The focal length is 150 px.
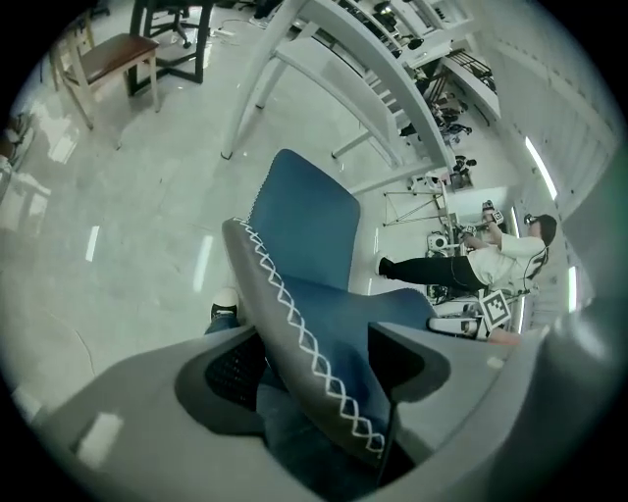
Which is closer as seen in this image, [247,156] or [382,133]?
[382,133]

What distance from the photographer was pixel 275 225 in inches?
14.42

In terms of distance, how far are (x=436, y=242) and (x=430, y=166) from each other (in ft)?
9.46

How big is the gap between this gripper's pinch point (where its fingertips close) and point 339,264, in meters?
0.39

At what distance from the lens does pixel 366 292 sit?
1333mm

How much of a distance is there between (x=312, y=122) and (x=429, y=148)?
1.02m

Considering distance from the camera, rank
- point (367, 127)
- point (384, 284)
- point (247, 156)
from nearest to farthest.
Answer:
point (367, 127) < point (247, 156) < point (384, 284)

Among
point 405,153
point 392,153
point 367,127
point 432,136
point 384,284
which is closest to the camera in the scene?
point 432,136

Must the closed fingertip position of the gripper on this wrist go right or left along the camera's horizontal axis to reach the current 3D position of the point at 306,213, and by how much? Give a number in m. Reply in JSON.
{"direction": "left", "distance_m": 0.035}

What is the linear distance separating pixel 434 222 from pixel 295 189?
4.43m

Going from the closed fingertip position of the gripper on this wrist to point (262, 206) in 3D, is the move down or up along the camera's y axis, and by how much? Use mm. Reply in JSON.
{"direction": "up", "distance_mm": 172}

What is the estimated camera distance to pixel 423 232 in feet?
8.33

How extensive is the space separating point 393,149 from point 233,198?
80.1 centimetres

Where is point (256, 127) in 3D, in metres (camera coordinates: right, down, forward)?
(-0.371, -0.792, 0.725)

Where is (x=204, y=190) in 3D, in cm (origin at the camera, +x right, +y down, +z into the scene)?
(-54.2, -30.9, 59.0)

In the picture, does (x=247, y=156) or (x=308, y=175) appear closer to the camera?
(x=308, y=175)

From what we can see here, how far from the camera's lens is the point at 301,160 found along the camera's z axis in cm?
41.3

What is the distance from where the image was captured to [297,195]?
1.330 feet

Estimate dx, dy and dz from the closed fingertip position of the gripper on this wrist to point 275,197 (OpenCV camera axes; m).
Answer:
(-0.114, -0.201, 0.256)

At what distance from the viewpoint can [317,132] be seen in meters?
1.01

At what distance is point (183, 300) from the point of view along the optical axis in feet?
1.74

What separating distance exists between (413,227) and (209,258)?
2655 mm

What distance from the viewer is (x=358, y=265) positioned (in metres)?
1.26

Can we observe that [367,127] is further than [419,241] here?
No

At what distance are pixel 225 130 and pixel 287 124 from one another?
450 mm

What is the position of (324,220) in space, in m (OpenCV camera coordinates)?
(0.027, -0.107, 0.461)

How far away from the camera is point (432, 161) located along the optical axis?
436 millimetres
